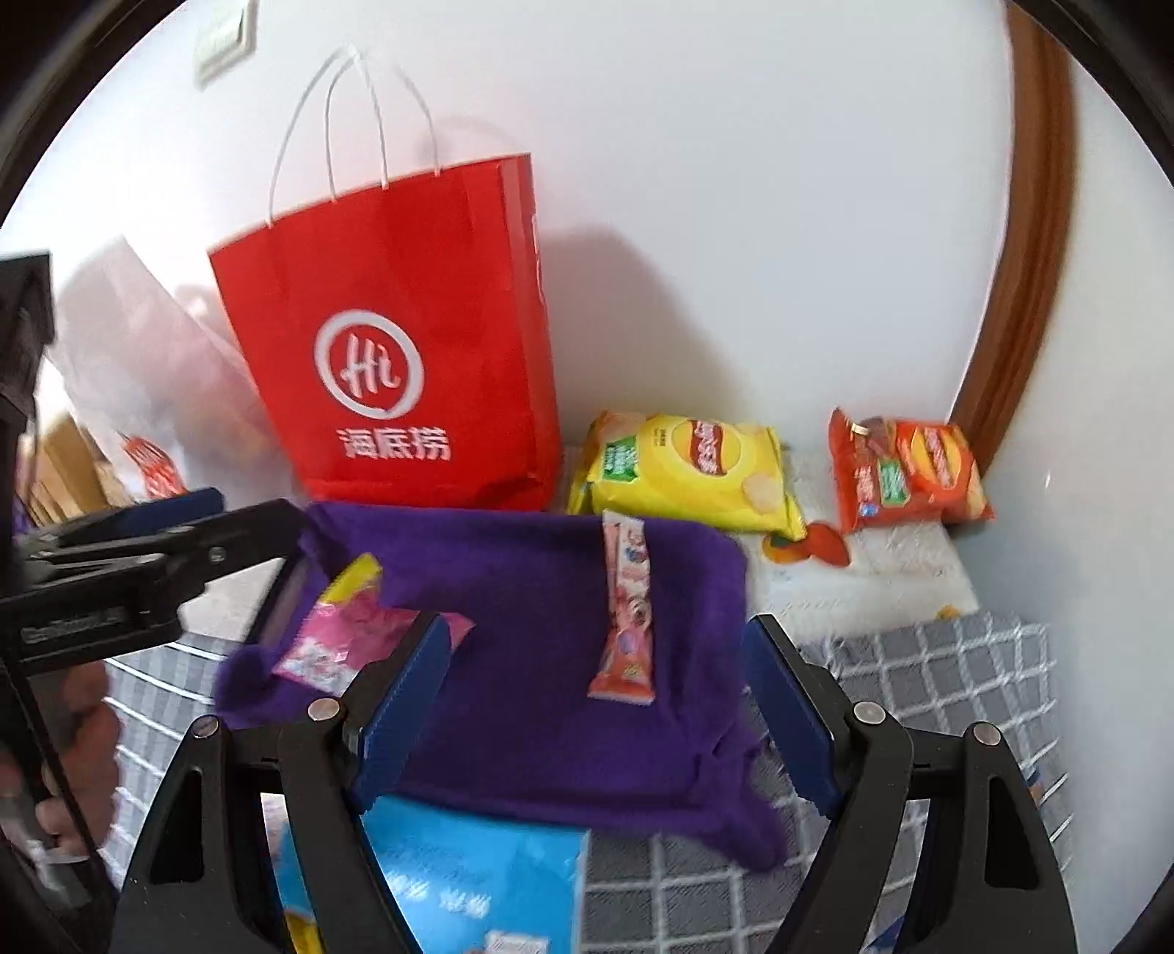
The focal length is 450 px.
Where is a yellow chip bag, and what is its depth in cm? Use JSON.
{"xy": [690, 470], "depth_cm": 35.1}
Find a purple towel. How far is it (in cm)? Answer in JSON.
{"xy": [529, 587], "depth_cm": 31.8}
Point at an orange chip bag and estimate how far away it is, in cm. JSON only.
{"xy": [906, 470], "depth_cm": 34.8}
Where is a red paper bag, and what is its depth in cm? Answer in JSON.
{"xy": [396, 330], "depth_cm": 24.5}
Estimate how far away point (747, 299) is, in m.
0.356
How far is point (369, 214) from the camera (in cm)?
18.9
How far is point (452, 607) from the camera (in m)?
0.306
